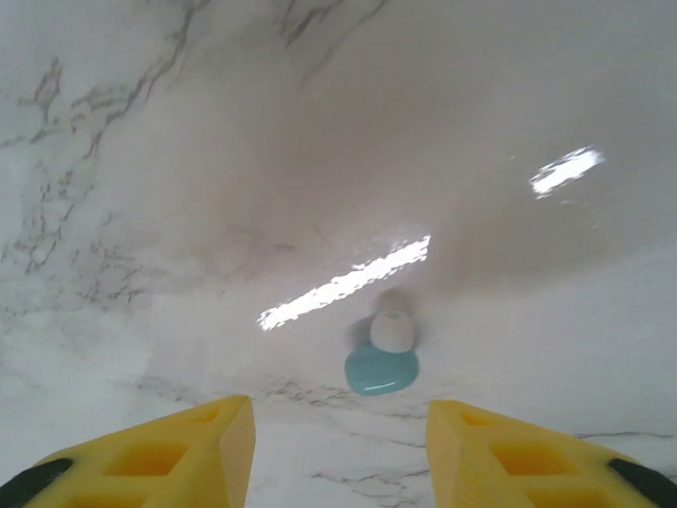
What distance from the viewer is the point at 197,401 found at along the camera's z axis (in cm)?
15.4

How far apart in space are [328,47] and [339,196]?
1.33 inches

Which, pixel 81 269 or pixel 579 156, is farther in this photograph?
pixel 81 269

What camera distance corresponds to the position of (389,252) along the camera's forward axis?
0.359 feet

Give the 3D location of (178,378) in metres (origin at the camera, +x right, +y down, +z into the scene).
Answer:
(-0.059, 0.045, 0.149)

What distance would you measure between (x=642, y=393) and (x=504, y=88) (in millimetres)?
98

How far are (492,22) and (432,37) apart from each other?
12mm

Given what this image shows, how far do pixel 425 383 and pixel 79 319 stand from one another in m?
0.119

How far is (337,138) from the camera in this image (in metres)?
0.096

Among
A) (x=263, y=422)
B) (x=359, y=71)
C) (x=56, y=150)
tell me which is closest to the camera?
(x=359, y=71)

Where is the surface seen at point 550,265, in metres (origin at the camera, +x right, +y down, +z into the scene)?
(0.053, 0.003, 0.104)

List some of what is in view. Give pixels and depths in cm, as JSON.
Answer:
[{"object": "worktop", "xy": [158, 160], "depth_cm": 10.7}]

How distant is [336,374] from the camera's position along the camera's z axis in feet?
0.442

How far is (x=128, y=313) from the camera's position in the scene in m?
0.137

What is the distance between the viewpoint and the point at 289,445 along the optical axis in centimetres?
15.8

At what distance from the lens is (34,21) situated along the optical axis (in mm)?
94

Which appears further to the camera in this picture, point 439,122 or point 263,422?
point 263,422

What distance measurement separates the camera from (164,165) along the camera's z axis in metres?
0.107
